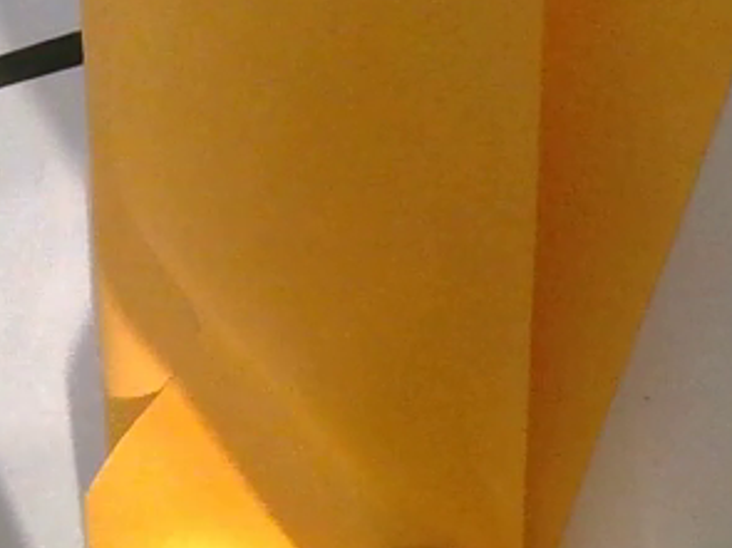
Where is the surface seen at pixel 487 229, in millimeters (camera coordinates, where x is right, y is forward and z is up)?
(10, 80, 4)

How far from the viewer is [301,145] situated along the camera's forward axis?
0.090 m

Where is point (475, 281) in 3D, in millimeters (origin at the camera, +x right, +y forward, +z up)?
(9, 82, -1)

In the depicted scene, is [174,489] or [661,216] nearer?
[661,216]

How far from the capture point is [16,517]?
135 mm

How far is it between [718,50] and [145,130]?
0.059 metres

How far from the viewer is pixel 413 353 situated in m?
0.087

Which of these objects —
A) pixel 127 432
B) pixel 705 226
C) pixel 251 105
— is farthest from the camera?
pixel 127 432

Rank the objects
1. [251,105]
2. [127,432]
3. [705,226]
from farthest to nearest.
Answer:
1. [127,432]
2. [251,105]
3. [705,226]

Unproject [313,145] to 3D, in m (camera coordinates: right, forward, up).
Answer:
(-0.005, 0.089, 0.012)

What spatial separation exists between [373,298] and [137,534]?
49mm

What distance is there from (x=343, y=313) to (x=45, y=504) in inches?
2.45

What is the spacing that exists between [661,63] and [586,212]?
0.042 feet

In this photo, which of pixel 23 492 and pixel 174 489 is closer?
pixel 174 489

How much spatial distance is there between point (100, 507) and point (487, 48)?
0.248 ft

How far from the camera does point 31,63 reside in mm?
119

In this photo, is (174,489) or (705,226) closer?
(705,226)

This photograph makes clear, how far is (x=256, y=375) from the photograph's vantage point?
0.100 meters

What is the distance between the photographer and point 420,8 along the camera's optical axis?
80 mm

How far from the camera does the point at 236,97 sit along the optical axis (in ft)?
0.310

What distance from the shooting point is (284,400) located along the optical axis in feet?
0.322

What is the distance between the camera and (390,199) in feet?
0.279
